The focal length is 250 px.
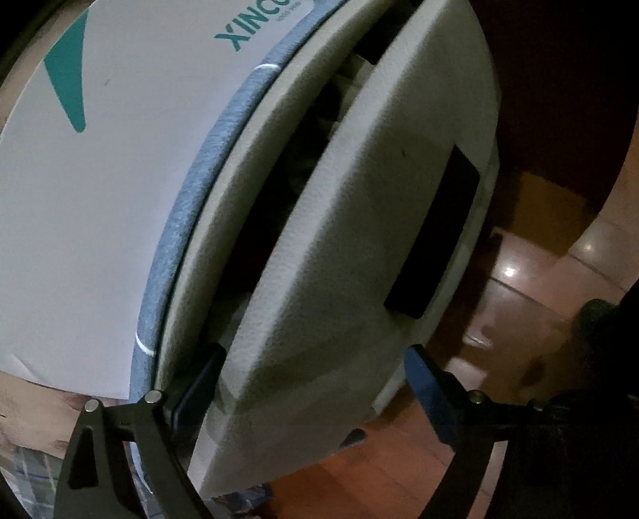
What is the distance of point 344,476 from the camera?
38.5 cm

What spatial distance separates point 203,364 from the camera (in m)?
0.09

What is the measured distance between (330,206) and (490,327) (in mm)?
326

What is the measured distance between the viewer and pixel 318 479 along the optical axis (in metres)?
0.42

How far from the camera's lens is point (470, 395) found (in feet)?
0.21

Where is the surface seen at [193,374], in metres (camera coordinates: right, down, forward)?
(-0.046, 0.038, 0.079)

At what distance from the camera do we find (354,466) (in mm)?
378

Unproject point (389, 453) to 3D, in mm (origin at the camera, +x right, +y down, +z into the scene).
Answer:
(133, 321, 342)

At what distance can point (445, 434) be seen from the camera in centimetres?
6.1

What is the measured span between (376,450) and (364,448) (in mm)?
25

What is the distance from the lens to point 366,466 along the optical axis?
36.2cm

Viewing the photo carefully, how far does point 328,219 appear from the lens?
6.5 centimetres

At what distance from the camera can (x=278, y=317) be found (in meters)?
0.07

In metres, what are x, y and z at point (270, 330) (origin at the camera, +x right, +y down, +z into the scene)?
(-0.013, 0.017, 0.072)
